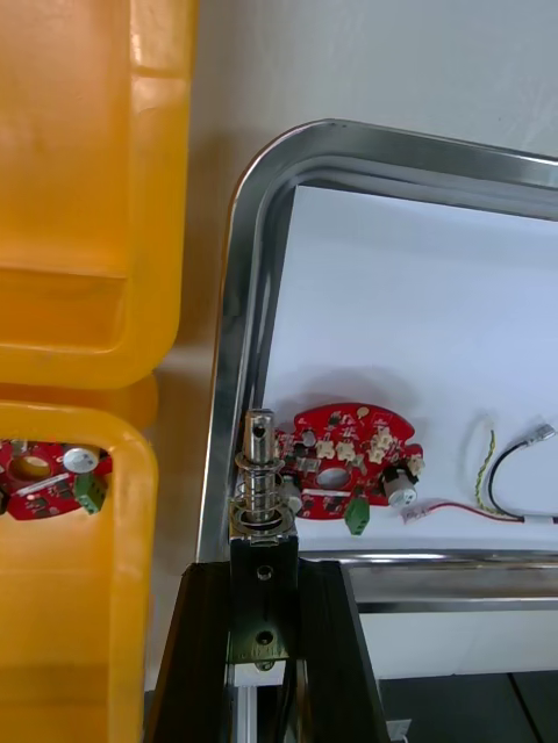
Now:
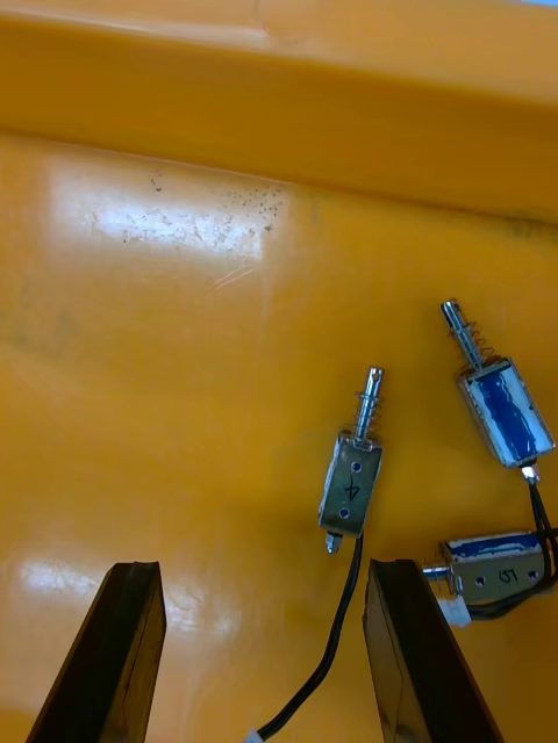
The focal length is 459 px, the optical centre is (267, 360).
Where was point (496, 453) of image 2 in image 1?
out of view
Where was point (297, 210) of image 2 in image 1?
out of view
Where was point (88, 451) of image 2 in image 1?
out of view
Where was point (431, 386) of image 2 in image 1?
out of view
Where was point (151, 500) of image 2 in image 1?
out of view
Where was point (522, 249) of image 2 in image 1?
out of view
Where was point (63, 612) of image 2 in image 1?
out of view
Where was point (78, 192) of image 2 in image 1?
out of view
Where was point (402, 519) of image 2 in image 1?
out of view
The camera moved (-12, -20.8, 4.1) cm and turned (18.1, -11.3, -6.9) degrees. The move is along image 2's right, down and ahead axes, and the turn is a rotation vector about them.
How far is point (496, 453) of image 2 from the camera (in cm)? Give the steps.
In image 1: out of view, so can't triangulate
Depth ≈ 13.5 cm
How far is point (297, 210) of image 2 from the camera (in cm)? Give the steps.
In image 1: out of view, so can't triangulate
Depth ≈ 14.6 cm
